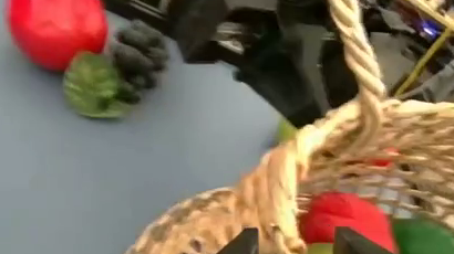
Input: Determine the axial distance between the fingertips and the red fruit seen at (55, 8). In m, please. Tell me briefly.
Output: It's 0.211 meters.
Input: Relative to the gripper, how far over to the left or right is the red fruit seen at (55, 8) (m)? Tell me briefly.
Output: Roughly 0.170 meters to the left for the red fruit seen at (55, 8).
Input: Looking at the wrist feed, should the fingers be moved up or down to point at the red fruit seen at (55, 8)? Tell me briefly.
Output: Up in the wrist-cam view.
